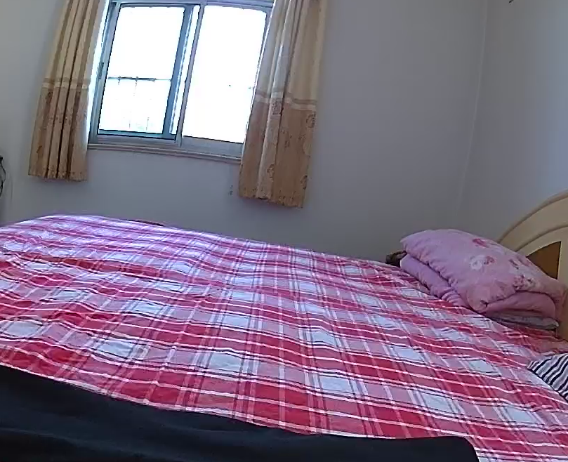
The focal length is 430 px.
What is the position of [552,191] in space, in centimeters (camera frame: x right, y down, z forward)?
(110.3, -23.6, 154.5)

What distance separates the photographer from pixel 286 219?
2486 millimetres

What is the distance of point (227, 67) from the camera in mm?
2486

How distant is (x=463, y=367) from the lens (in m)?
0.754

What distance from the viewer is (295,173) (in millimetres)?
2371

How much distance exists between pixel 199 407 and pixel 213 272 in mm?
645

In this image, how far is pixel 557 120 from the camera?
5.082ft

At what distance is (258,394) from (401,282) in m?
0.971

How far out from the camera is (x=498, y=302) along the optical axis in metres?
1.156

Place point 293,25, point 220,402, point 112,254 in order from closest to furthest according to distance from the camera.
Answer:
point 220,402, point 112,254, point 293,25

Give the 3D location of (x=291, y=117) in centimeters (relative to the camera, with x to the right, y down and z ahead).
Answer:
(4.8, -62.6, 231.5)

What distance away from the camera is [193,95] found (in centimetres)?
250.5

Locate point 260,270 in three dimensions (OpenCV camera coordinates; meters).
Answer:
(-0.067, 0.112, 1.212)

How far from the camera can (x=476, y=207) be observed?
2.269 meters

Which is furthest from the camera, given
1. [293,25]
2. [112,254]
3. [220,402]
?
[293,25]

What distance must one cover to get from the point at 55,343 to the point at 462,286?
1117 mm

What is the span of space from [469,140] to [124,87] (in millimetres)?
2096

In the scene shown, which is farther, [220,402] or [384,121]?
[384,121]

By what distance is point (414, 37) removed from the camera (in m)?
2.368

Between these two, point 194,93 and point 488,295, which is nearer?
point 488,295

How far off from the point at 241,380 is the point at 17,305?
42.9 centimetres

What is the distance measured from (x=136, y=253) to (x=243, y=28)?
1894mm
